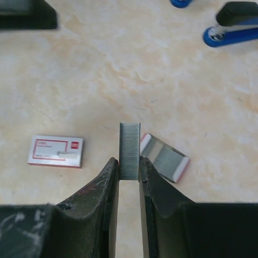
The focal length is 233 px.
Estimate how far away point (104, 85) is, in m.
0.355
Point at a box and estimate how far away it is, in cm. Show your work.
Location: (56, 151)
Opposite edges: (30, 149), (81, 152)
Size in pixels = sqrt((81 - 30)**2 + (152 - 149)**2) = 51 px
Physical size ~ 6.8 cm
Depth = focal length * physical size / size in pixels = 233 * 6.8 / 51 = 31.1 cm
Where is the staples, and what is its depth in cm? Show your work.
Location: (129, 141)
Opposite edges: (128, 179), (130, 123)
Size in pixels = sqrt((130 - 128)**2 + (179 - 123)**2) = 56 px
Physical size ~ 3.4 cm
Depth = focal length * physical size / size in pixels = 233 * 3.4 / 56 = 14.1 cm
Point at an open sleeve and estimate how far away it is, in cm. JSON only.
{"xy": [165, 157], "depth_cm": 31.8}
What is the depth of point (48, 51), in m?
0.368
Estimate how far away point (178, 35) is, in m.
0.392
